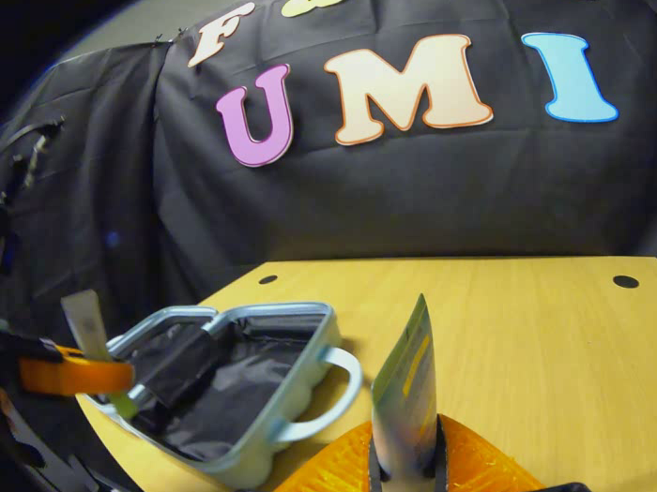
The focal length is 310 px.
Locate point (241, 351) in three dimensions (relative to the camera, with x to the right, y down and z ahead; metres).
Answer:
(-0.166, 0.205, 0.494)

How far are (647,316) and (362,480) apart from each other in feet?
1.673

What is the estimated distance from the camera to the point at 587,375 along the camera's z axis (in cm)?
21.8

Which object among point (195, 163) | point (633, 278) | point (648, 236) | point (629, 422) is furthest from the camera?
point (195, 163)

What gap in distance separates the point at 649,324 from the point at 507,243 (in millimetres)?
391

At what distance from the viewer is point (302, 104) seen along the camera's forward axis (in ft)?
2.323

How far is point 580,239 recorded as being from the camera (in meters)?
0.497

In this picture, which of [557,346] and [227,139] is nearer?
[557,346]

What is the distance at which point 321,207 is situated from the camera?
0.780 m

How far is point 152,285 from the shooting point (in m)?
0.928

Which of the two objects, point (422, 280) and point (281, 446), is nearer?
point (281, 446)

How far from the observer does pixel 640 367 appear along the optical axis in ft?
0.587

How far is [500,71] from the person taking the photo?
0.480m

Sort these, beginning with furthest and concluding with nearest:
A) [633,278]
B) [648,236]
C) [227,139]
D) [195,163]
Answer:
1. [195,163]
2. [227,139]
3. [648,236]
4. [633,278]

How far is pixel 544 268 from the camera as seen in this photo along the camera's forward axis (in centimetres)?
50.2

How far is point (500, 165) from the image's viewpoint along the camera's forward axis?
54.5 cm

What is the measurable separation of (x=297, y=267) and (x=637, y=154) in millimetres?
965

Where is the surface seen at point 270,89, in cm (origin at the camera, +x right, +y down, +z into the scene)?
(-19.1, -49.4, 72.1)

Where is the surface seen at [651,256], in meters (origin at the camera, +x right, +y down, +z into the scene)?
(0.753, -0.016, 0.397)

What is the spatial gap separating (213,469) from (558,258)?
0.755 m

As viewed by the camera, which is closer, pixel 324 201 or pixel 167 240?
pixel 324 201

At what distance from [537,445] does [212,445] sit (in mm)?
375

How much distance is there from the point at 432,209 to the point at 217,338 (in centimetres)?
54.4
